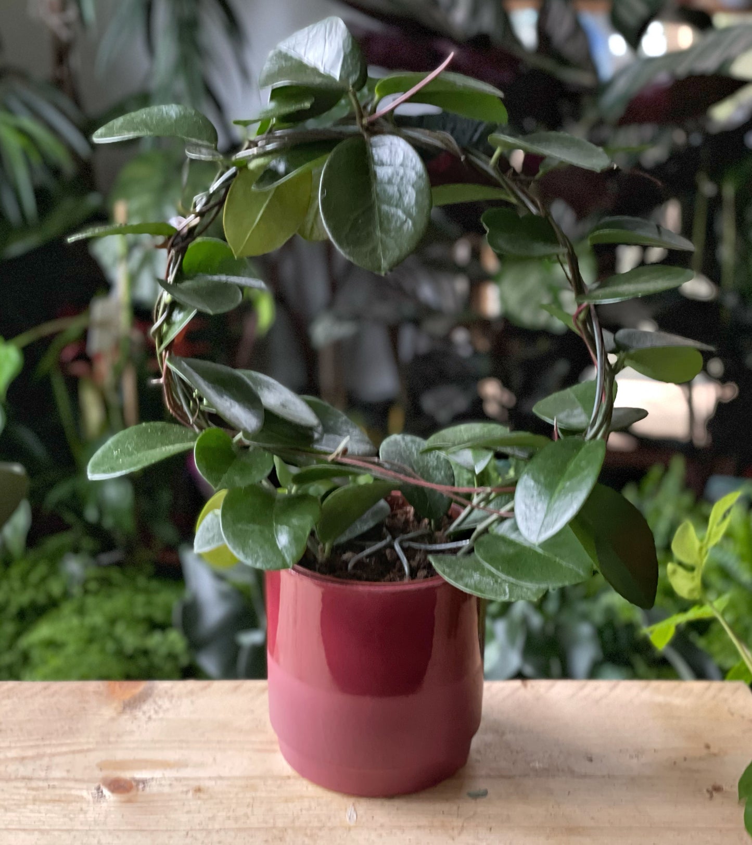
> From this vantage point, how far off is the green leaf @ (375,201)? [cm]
62.6 cm from the camera.
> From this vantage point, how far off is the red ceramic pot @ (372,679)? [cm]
73.7 cm from the camera.
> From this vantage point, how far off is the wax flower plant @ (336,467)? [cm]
69.7 cm from the camera.
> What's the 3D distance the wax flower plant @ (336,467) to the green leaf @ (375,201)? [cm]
I get 16.5 cm.
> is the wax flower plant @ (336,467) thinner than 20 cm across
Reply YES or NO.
NO
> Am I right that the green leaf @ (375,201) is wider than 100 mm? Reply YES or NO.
NO
